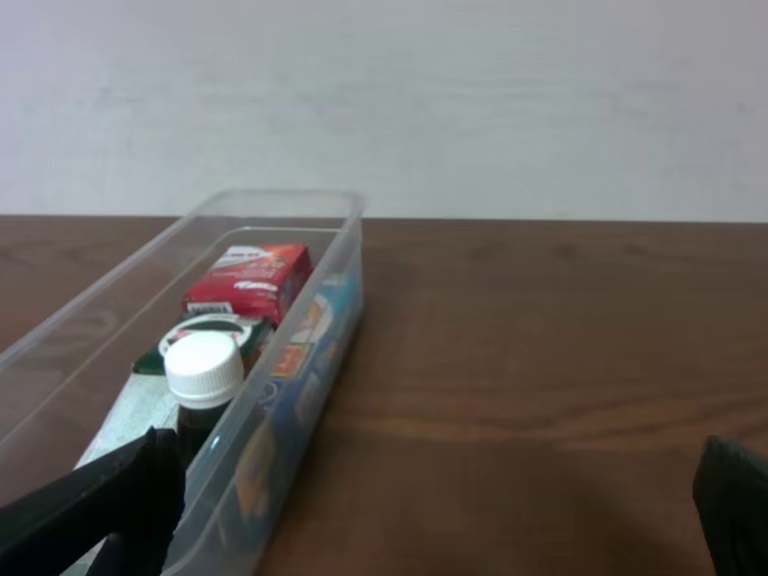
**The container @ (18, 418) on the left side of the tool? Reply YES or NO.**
YES

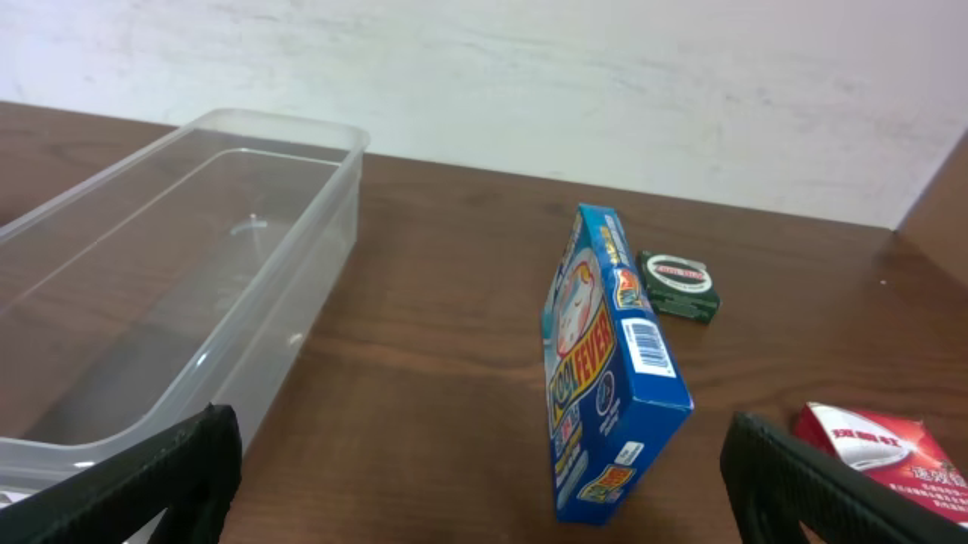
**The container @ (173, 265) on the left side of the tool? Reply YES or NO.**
YES

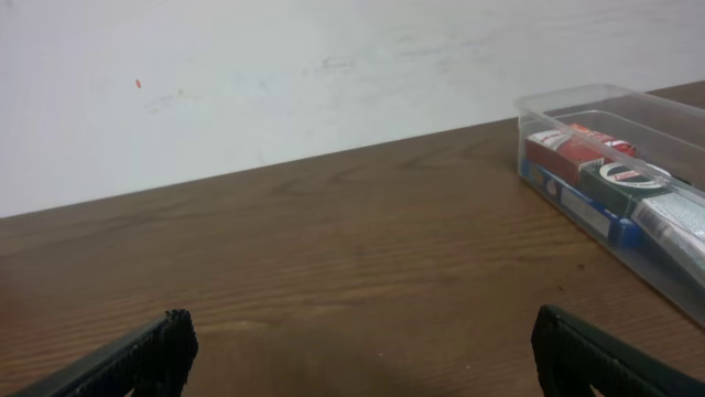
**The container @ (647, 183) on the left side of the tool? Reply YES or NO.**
NO

